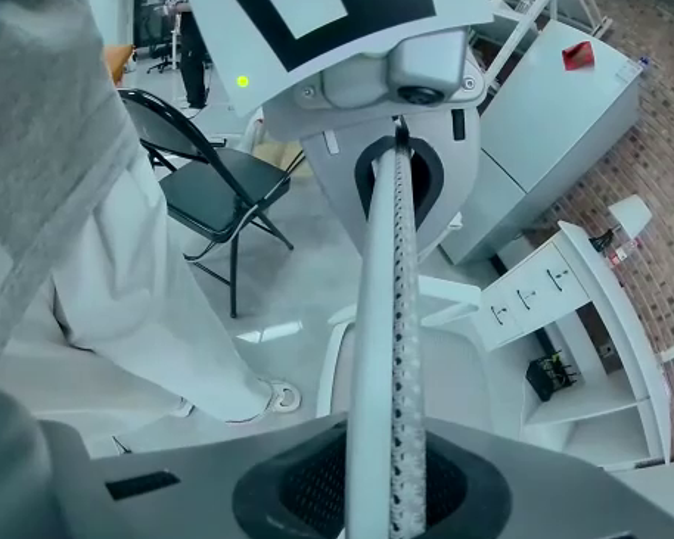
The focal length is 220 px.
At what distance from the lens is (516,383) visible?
94.8 cm

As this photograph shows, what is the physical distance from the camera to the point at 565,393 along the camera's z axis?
0.783 metres

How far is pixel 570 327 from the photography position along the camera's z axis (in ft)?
2.796

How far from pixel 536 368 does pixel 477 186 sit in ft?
4.080

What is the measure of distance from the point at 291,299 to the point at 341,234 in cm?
50.6

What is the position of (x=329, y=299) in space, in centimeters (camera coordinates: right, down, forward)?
(-3.6, 13.8, 102.2)

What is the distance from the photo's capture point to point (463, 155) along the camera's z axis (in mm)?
97

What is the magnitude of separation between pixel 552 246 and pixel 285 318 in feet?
3.969

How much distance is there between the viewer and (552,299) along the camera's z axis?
27.66 inches

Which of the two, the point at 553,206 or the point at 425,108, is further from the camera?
the point at 553,206

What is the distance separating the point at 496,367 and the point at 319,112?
143.4 cm

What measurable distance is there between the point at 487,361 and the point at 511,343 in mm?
308

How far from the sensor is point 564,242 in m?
0.647

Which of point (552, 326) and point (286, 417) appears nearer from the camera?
point (286, 417)

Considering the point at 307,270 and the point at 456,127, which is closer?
the point at 456,127

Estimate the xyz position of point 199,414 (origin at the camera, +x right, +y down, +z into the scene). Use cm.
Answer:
(-50.9, 48.7, 64.5)

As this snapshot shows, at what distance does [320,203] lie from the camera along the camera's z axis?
1.418m

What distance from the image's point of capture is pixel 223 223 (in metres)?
0.657

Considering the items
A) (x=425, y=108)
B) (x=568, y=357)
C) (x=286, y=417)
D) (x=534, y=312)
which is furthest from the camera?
(x=568, y=357)

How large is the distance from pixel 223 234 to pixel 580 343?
183.3 cm

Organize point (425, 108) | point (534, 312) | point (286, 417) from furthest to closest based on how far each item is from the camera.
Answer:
point (534, 312) → point (286, 417) → point (425, 108)

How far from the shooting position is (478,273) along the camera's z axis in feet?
4.698

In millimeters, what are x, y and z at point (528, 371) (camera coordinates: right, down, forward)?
(1205, 629, 986)
